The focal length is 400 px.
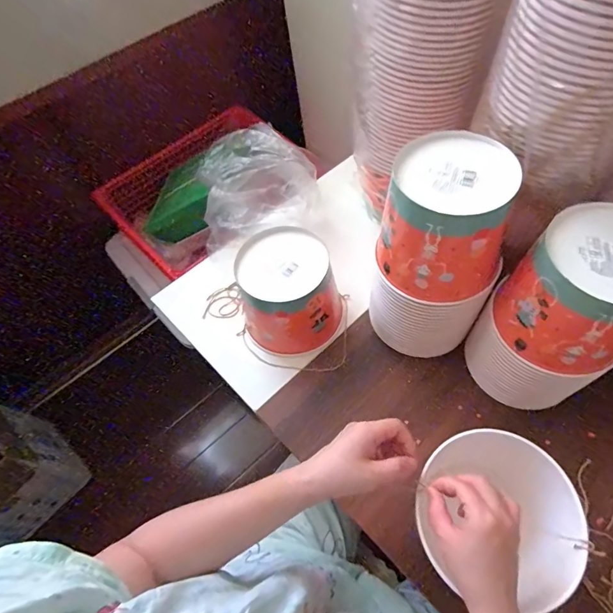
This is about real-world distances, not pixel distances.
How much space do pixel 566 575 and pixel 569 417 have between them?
0.238 metres

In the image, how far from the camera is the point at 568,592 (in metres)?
0.335

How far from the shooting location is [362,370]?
1.990 ft

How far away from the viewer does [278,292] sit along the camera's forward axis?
54.1cm

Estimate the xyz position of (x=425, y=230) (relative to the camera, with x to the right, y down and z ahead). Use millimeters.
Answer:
(125, -78, 408)

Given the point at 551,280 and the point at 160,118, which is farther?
the point at 160,118

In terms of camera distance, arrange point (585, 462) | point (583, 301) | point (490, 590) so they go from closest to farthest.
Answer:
point (490, 590) → point (583, 301) → point (585, 462)

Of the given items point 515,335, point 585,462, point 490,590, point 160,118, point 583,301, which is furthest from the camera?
point 160,118

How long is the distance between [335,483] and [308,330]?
25.4 cm

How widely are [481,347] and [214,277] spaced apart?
0.449 meters

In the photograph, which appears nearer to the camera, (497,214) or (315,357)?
(497,214)

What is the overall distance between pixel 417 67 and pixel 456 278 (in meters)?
0.273

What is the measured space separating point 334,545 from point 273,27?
3.851ft

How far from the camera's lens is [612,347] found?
1.291 feet

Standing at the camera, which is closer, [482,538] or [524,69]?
[482,538]

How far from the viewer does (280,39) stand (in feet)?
3.580

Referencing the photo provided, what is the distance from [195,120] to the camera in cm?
105.8

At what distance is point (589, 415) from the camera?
525 mm

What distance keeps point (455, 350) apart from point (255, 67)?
92.5 centimetres

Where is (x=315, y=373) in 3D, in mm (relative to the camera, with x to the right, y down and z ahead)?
(16, 103, 612)

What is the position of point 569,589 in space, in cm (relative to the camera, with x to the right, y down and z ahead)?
(24.1, 25.9, 33.5)

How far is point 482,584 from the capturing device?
309mm

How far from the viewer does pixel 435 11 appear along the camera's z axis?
44.7 centimetres
